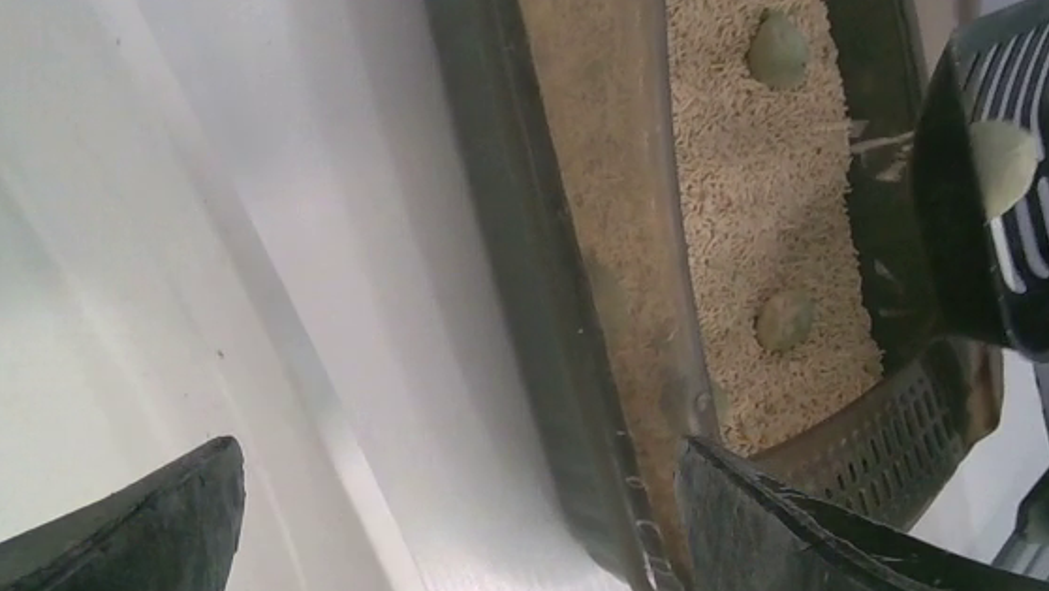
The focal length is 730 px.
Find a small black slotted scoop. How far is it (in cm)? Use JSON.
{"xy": [999, 268], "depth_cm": 23.4}
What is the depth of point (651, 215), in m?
0.215
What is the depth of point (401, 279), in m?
0.267
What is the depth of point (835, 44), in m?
0.375
